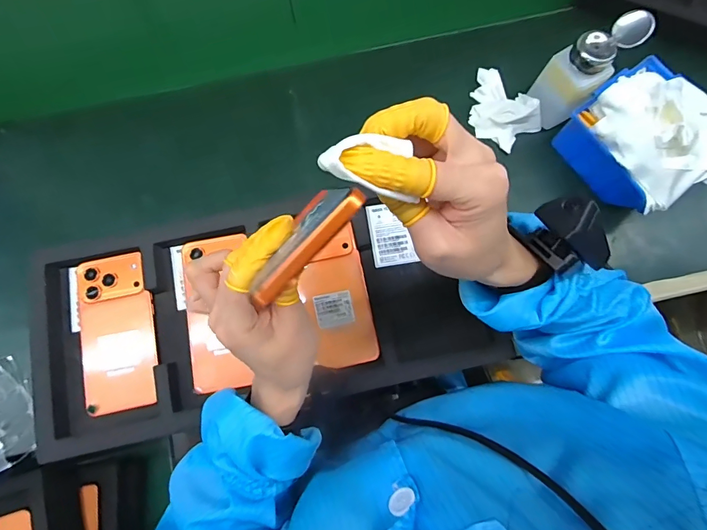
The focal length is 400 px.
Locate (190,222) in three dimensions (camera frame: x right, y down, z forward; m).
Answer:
(-0.186, -0.049, 0.462)

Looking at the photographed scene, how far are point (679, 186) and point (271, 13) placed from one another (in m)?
0.715

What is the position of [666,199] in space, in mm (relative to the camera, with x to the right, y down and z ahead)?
(318, -67, 411)

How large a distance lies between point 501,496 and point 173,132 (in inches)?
19.86

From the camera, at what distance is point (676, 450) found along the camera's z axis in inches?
9.12

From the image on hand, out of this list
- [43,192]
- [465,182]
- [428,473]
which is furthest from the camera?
[43,192]

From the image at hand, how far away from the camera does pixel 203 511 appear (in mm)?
308

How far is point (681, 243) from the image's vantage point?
0.459 metres

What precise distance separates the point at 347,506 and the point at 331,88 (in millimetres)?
445

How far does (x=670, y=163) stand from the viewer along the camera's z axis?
0.401m

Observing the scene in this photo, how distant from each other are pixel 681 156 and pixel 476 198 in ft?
1.074

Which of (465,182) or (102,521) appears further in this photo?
(102,521)

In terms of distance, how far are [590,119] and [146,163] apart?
1.654 feet

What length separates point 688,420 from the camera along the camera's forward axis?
0.871ft

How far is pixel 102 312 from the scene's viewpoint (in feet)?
1.412

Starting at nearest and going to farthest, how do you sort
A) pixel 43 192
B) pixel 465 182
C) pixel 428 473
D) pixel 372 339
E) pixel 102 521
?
1. pixel 465 182
2. pixel 428 473
3. pixel 372 339
4. pixel 43 192
5. pixel 102 521

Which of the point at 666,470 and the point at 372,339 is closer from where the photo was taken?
the point at 666,470

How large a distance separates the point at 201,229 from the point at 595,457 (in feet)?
1.372

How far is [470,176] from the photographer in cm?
21.1

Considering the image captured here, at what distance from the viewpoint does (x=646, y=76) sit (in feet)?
1.418

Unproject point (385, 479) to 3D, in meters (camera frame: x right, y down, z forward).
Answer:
(0.023, 0.155, 0.293)

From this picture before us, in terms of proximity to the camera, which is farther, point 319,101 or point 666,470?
point 319,101

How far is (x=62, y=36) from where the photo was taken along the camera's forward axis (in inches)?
25.16
